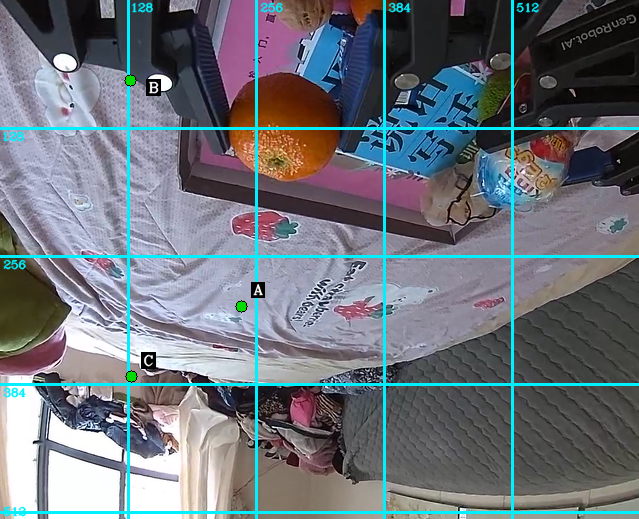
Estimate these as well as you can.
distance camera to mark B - 18.2 centimetres.
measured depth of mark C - 220.8 centimetres.
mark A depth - 56.3 centimetres.
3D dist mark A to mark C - 231.6 centimetres.
